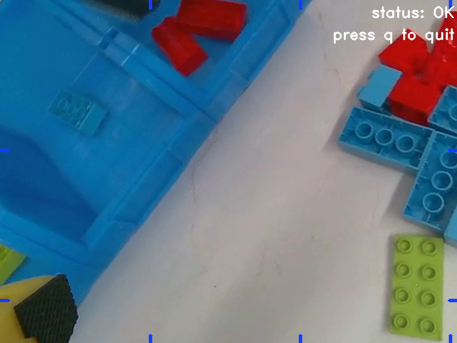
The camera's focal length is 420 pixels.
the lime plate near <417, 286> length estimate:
64 mm
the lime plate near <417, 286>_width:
31 mm
